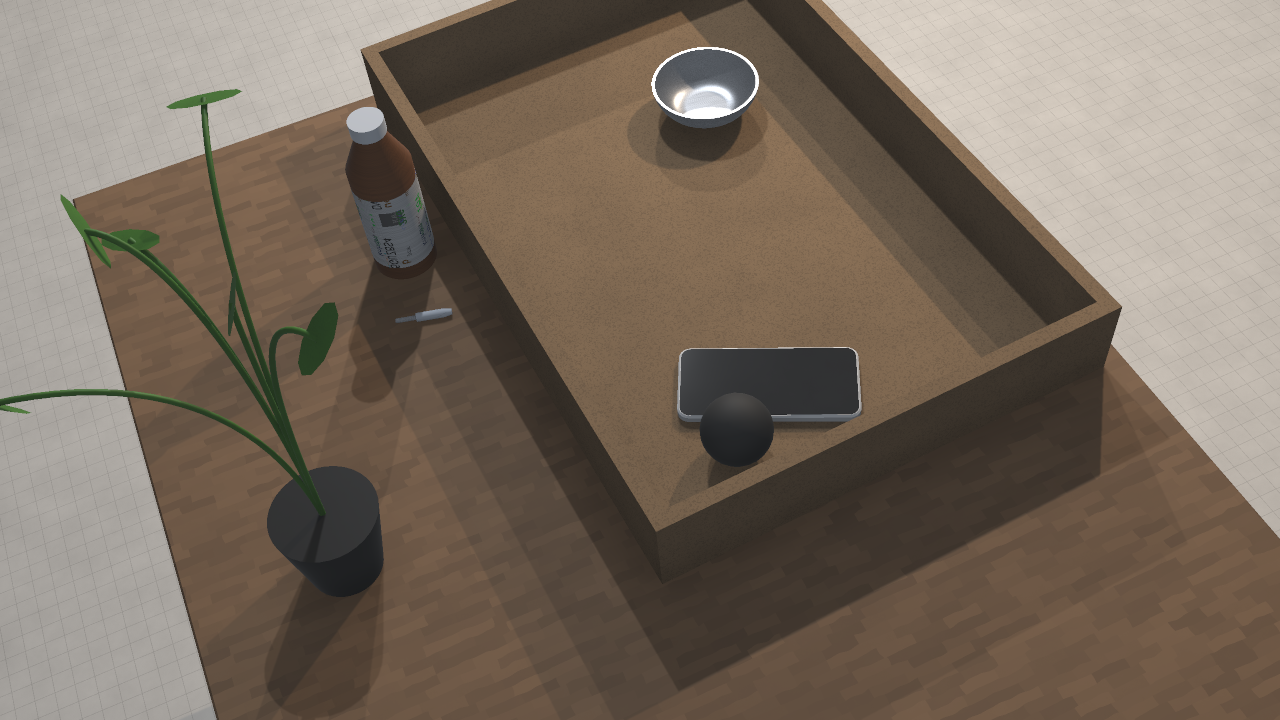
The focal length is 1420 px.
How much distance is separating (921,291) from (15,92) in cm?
196.1

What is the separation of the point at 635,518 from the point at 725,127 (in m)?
0.455

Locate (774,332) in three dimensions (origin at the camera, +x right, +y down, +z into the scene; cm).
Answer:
(11.2, -2.3, 117.8)

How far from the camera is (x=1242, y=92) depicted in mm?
2322

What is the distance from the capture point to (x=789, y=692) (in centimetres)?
98.6

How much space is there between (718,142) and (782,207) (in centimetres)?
10.3

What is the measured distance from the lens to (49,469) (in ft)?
6.652

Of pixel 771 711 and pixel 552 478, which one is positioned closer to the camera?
pixel 771 711

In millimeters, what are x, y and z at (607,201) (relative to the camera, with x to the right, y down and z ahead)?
(-29, -143, 1284)

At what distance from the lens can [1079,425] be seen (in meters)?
1.104

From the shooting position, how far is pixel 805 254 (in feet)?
4.030

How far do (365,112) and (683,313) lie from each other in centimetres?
30.8

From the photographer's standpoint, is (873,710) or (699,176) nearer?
(873,710)

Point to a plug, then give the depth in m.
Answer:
(426,315), 1.212 m

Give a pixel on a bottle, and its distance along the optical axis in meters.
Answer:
[388, 197], 1.169 meters

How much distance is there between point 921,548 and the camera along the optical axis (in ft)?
3.437

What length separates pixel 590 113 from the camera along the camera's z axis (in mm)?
1358

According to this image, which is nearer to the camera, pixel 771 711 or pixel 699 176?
pixel 771 711

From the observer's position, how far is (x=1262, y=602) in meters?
1.002
